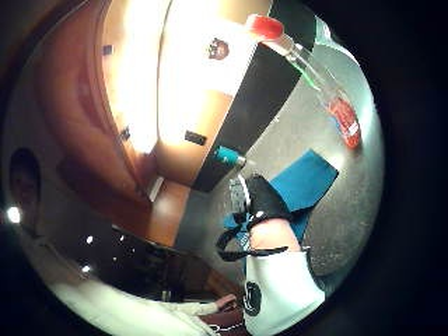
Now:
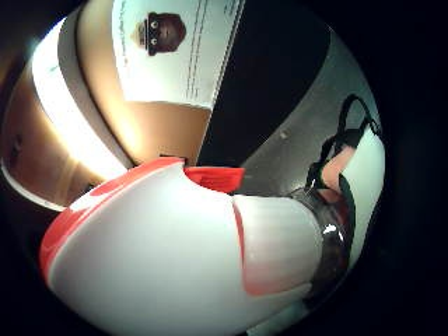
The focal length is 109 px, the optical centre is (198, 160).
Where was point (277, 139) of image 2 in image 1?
[274, 123]
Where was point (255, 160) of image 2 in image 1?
[260, 143]
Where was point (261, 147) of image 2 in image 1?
[264, 133]
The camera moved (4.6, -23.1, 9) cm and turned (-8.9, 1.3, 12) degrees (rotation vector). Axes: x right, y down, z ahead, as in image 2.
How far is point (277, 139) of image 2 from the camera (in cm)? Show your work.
Same point in image 1: (274, 123)
Lens distortion: too large to triangulate
Depth ≈ 29.5 cm
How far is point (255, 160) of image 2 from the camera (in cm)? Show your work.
Same point in image 1: (260, 143)
Lens distortion: too large to triangulate
Depth ≈ 41.2 cm
